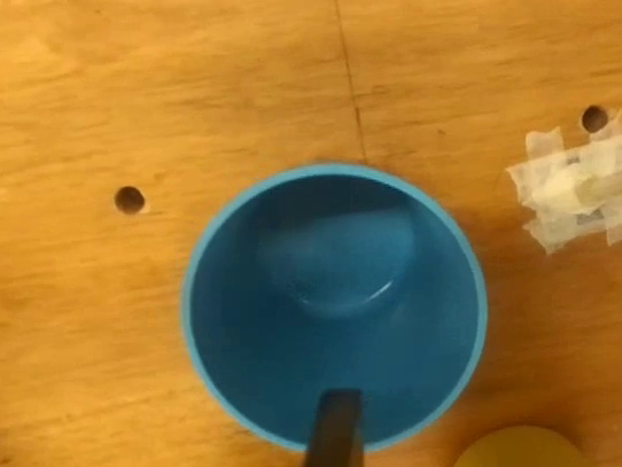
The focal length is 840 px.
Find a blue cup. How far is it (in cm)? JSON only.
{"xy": [334, 281], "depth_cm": 29.6}
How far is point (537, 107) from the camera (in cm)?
28.5
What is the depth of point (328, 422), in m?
0.140
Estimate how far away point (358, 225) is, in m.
0.289
